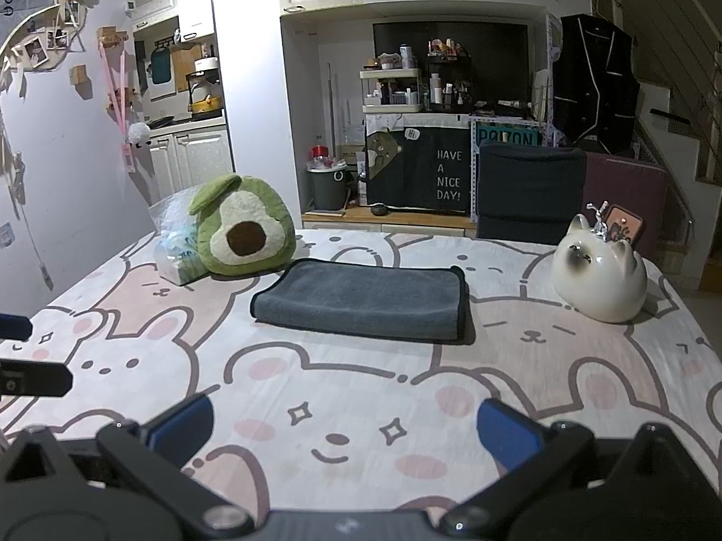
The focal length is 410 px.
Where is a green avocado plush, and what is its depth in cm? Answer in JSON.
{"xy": [247, 230], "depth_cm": 69.2}
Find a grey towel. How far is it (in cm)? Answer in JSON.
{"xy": [388, 302], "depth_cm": 58.6}
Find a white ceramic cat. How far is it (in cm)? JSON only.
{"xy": [599, 276], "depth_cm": 49.8}
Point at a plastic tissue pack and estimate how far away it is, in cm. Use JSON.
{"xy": [177, 258], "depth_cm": 69.1}
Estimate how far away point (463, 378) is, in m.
0.456
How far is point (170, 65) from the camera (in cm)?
264.5
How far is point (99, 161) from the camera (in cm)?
108.8
